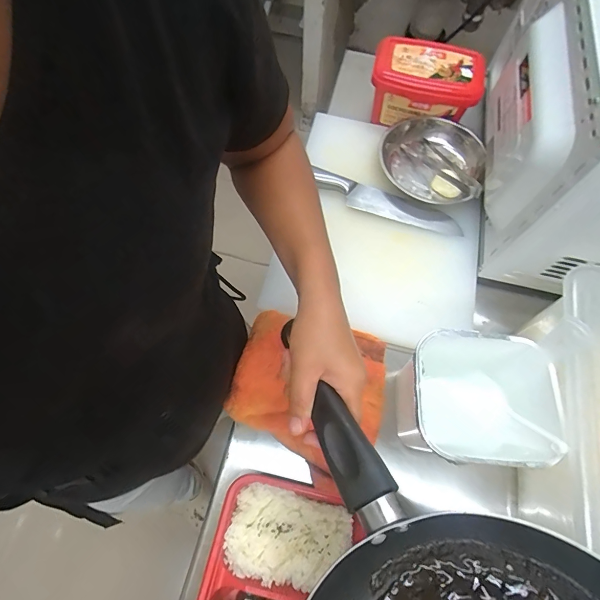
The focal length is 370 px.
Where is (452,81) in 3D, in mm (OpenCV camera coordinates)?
(217, -311, 524)

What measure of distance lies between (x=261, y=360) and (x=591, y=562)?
318 millimetres

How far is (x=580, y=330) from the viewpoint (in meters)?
0.332

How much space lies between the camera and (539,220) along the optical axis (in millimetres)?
387

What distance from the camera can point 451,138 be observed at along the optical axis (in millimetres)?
556

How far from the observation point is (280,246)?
1.146ft

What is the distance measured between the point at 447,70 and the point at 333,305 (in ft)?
1.450

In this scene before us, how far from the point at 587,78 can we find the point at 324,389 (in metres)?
0.383

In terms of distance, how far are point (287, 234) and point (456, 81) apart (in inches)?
15.37

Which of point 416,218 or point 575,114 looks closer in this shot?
point 575,114

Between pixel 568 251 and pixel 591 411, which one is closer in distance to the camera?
pixel 591 411

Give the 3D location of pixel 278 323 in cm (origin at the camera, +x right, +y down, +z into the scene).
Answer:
(-2.6, 2.9, 45.0)

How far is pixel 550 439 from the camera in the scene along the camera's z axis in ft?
1.049

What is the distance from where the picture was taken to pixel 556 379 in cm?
34.3

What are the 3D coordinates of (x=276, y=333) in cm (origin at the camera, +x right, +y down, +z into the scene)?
(-2.7, 4.0, 44.1)

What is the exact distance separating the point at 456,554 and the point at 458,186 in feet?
1.448

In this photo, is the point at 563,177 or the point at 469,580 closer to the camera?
the point at 469,580

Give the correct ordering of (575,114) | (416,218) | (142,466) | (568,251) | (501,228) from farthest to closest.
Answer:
(416,218)
(501,228)
(568,251)
(575,114)
(142,466)

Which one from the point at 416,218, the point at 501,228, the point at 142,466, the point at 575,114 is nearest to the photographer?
the point at 142,466

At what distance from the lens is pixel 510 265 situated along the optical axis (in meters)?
0.462

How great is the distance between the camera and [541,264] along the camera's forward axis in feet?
1.419

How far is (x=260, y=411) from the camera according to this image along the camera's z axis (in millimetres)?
414

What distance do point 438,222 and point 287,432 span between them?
35.2cm
